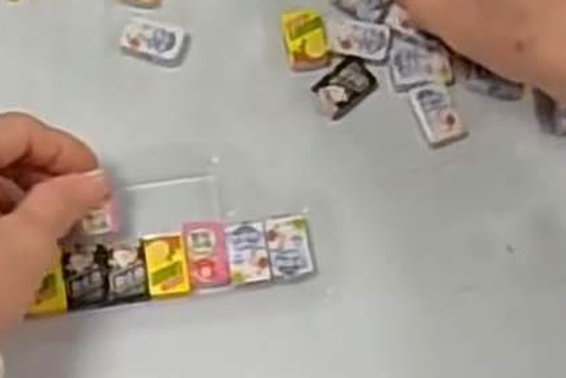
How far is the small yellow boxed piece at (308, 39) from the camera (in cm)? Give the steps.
Edge pixels: (297, 9), (312, 70)
Actual size: about 2.8 cm
Size in pixels = sqrt((312 - 297)^2 + (70 - 9)^2) = 63 px
Focal length: about 1060 px
Distance = focal length * actual size / size in pixels = 1060 * 2.8 / 63 = 47.1 cm
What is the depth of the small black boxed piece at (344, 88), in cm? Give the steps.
Edge pixels: (320, 106), (367, 66)
Actual size: about 2.7 cm
Size in pixels = sqrt((367 - 320)^2 + (106 - 66)^2) = 62 px
Distance = focal length * actual size / size in pixels = 1060 * 2.7 / 62 = 46.2 cm
